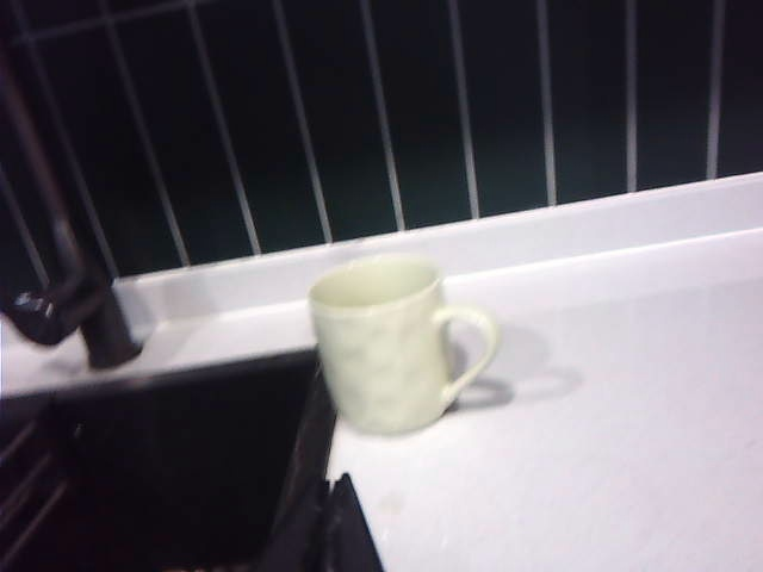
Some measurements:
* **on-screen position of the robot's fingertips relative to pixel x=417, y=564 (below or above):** above
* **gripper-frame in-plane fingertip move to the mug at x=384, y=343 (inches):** right 0.1, down 4.5
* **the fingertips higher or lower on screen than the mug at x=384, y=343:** lower
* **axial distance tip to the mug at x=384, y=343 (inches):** 7.4
